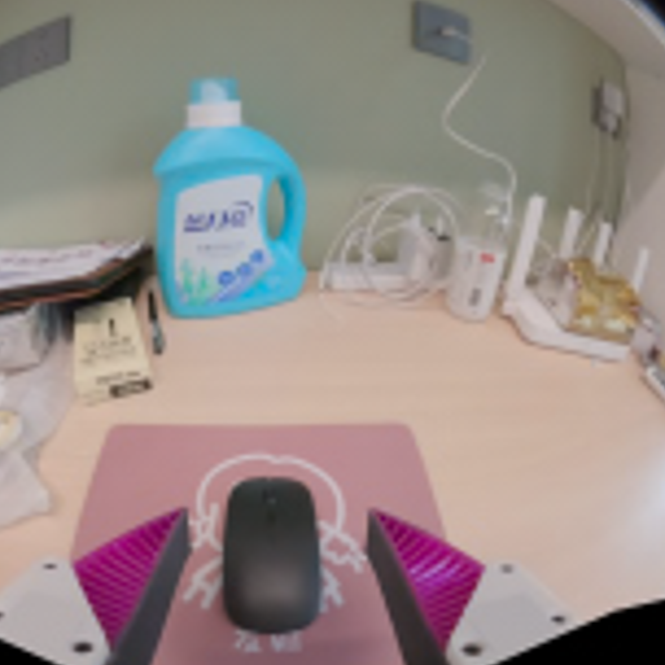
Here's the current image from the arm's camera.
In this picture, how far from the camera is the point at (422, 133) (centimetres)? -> Roughly 48.5 centimetres from the viewpoint.
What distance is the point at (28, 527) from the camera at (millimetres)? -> It's roughly 182 millimetres from the lens.
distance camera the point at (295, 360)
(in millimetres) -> 387 millimetres or so.
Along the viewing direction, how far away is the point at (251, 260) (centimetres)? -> I'd say 42.5 centimetres.
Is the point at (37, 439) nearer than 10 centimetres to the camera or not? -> no
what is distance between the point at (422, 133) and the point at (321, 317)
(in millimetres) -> Best guess: 307 millimetres.
